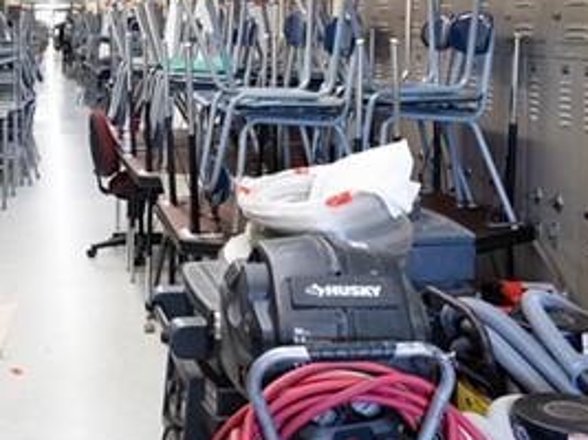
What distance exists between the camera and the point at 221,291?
2073 millimetres

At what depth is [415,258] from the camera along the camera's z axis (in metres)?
3.33

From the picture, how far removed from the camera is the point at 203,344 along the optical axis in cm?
216

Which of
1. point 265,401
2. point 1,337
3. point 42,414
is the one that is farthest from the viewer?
point 1,337

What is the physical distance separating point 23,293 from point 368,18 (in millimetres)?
2787

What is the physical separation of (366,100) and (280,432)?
3.25 m

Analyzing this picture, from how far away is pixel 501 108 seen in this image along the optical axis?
5378 mm

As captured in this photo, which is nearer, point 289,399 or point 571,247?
point 289,399

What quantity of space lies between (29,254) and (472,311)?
16.4 ft

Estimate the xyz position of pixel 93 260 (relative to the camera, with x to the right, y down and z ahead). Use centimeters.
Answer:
(-120, 24, 687)

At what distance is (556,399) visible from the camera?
1.99 meters

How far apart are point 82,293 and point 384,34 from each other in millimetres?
2403

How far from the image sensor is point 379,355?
1750 millimetres

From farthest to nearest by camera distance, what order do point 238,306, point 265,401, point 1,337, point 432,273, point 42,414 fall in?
point 1,337 → point 42,414 → point 432,273 → point 238,306 → point 265,401

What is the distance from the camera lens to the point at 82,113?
60.3ft

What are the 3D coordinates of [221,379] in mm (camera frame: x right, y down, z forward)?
(-135, 294, 2128)

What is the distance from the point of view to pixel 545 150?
193 inches

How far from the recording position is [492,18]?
5.28 m

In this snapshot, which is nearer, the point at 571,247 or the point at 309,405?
the point at 309,405

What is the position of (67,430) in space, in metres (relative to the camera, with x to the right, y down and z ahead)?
(-0.78, 0.72, 3.94)

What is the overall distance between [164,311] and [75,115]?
52.8 ft

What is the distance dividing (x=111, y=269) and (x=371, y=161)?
402cm

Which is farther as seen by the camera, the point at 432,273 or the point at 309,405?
the point at 432,273
